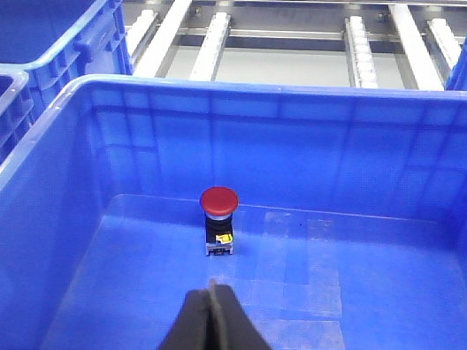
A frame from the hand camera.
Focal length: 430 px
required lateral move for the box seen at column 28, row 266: left
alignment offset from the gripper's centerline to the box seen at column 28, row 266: left: 15.2 cm, down: 11.2 cm
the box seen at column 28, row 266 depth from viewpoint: 37.4 cm
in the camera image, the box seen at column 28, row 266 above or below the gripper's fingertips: above
